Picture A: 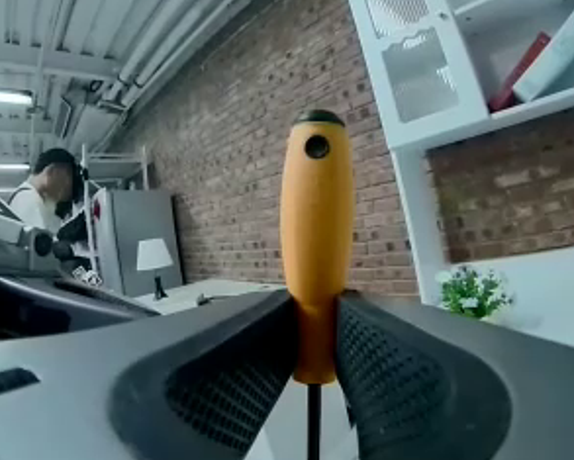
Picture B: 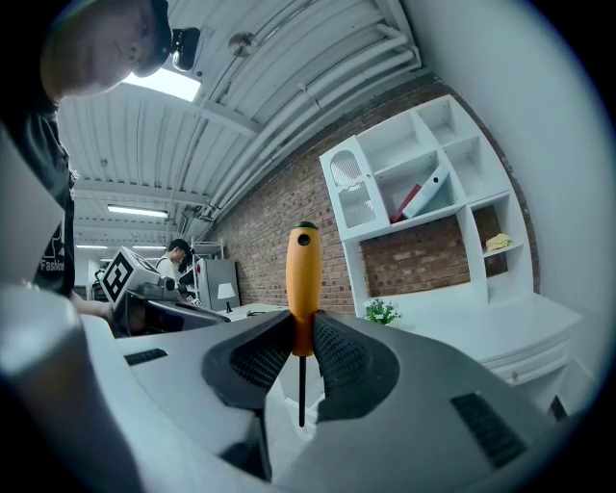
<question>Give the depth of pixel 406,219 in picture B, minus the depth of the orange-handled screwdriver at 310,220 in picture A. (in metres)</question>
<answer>0.62 meters</answer>
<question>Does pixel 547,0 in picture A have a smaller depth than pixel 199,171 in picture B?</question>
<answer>Yes</answer>
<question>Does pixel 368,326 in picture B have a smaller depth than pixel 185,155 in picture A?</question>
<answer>Yes</answer>
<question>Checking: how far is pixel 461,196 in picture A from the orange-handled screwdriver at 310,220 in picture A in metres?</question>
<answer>About 1.08 meters</answer>
